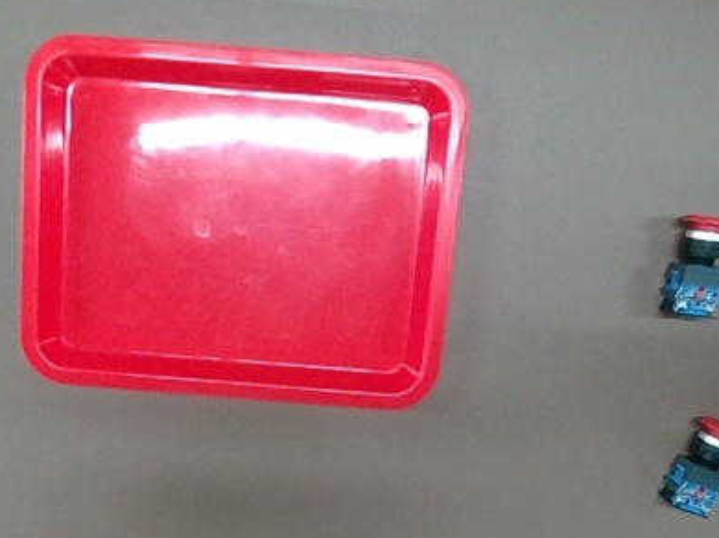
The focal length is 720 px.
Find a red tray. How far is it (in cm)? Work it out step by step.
Location: (240, 210)
Endpoints: (24, 205), (453, 238)
Apparent size = √((453 - 24)² + (238 - 205)²) = 430 px
Physical size ≈ 33.0 cm
Distance = focal length · physical size / apparent size = 720 · 33.0 / 430 = 55.3 cm
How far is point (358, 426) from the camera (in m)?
0.602
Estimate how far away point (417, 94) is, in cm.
54.4
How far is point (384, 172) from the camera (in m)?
0.564
